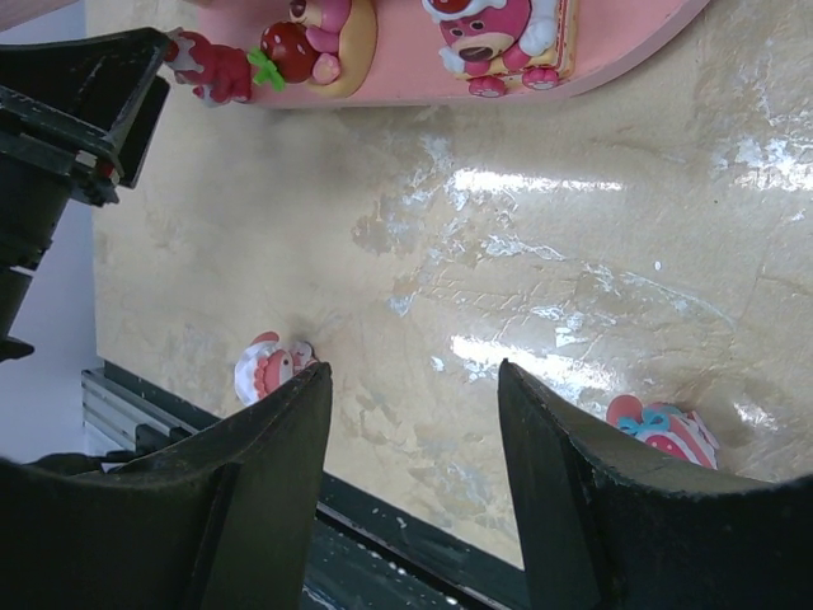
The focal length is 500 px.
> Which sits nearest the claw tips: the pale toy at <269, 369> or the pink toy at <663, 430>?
Checking the pale toy at <269, 369> against the pink toy at <663, 430>, the one nearer my gripper is the pink toy.
